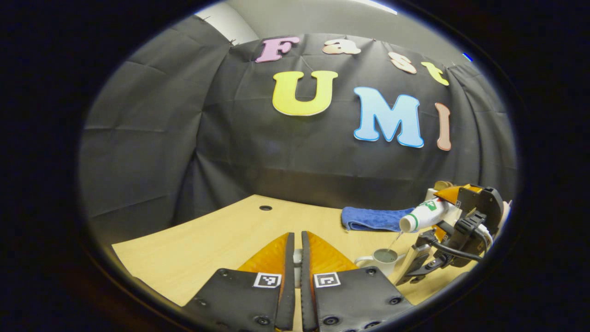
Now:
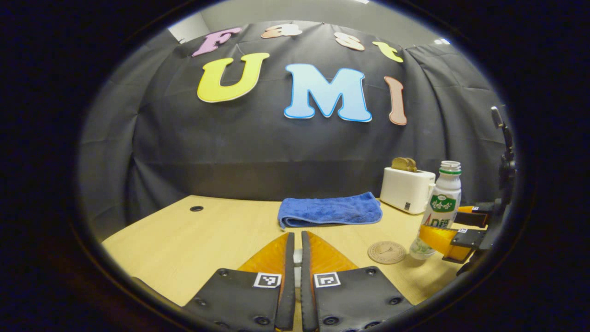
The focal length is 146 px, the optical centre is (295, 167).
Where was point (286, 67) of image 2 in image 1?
[354, 89]
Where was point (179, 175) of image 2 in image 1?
[246, 176]
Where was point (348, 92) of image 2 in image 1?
[406, 119]
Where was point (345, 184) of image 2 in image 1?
[395, 199]
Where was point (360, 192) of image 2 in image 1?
[406, 207]
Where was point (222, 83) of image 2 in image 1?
[297, 97]
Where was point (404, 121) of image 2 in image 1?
[448, 147]
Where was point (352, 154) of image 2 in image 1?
[404, 175]
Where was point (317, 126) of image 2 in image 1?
[379, 148]
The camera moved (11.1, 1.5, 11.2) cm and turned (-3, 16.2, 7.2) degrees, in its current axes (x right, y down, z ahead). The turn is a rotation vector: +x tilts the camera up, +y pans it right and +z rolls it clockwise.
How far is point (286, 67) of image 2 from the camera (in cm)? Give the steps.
Match in image 1: (354, 89)
Lens distortion: too large to triangulate
Estimated depth ≈ 55.0 cm
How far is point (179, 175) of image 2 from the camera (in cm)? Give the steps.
Match in image 1: (246, 176)
Lens distortion: too large to triangulate
Estimated depth ≈ 55.0 cm
